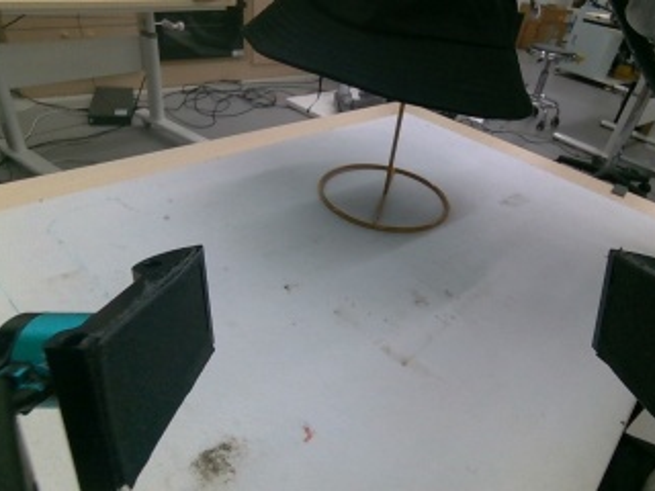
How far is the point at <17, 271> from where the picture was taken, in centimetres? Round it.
roughly 37 cm
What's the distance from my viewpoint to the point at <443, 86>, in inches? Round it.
roughly 14 in
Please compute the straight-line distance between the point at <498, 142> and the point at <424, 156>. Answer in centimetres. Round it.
roughly 18 cm
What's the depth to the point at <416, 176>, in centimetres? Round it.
roughly 59 cm
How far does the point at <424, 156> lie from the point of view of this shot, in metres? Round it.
roughly 0.66 m
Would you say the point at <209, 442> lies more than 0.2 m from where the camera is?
yes
